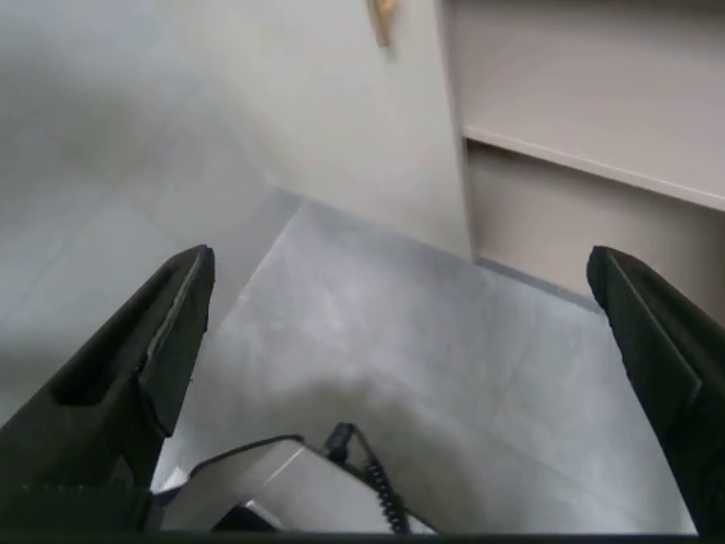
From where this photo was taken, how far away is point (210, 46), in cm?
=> Its depth is about 58.1 cm.
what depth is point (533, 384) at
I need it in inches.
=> Close to 32.5 in.
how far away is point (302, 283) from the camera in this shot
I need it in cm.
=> Close to 103.9 cm.
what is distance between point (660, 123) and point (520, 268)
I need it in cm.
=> Straight line: 31.3 cm.
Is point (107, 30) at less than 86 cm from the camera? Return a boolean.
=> true
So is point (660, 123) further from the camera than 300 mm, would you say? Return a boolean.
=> true
